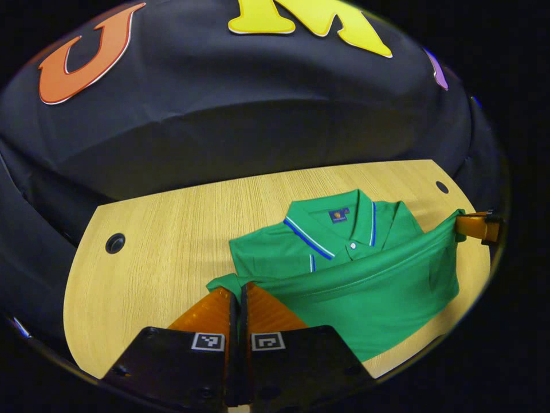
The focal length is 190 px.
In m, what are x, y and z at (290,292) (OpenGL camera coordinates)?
(0.023, -0.116, -0.199)

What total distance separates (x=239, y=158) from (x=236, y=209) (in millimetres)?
119

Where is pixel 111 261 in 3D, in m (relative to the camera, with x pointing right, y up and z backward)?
(-0.306, -0.121, -0.231)

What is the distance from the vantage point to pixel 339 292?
0.692ft

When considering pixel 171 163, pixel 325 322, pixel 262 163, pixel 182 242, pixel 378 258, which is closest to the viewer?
pixel 325 322

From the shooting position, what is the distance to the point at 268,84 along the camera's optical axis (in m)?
0.244

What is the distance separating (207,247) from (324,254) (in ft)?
0.614

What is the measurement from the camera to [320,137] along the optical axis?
1.170 feet

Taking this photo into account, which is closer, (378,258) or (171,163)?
(378,258)

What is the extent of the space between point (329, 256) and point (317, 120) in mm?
280

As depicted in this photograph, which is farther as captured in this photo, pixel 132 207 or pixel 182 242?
pixel 132 207

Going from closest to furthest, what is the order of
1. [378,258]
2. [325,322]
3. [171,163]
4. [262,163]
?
[325,322], [378,258], [171,163], [262,163]

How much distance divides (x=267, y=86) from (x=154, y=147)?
0.795 ft

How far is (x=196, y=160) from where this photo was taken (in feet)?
1.095

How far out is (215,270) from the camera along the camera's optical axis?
247mm

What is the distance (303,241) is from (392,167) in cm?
39.7

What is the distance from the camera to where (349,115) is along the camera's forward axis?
0.320 meters

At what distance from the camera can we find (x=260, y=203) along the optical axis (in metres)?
0.353

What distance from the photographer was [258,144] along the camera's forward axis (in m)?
0.342

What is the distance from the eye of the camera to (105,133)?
0.208 m

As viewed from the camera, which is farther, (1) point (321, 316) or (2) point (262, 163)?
(2) point (262, 163)

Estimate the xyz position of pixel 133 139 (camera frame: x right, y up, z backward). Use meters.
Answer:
(-0.254, 0.148, -0.245)

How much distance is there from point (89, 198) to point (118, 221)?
155 mm
